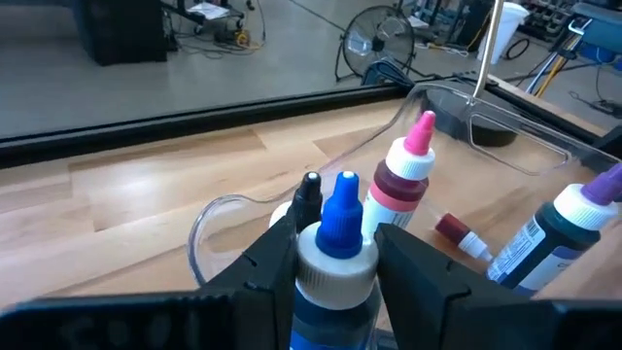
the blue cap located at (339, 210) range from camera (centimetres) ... 8.7
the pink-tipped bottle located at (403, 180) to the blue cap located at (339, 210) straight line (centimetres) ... 11.9
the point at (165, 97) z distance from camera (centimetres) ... 181.4
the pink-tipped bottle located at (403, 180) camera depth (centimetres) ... 19.5
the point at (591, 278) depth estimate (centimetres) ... 29.0
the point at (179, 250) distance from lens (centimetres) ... 23.3
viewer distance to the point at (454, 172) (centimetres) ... 40.7
